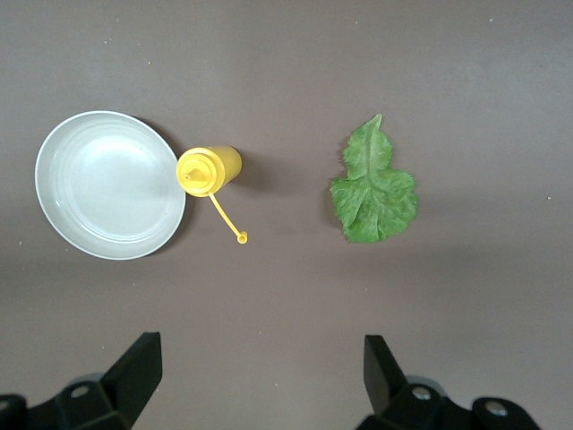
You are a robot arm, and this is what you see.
the green lettuce leaf at [374, 199] horizontal side vs hand	Right.
gap fingertips the yellow squeeze bottle at [206, 169]	20 cm.
the green lettuce leaf at [374, 199] axial distance ahead of gripper	31 cm.
the green lettuce leaf at [374, 199] vert. offset from the gripper's centerline, wrist cam	5 cm up.
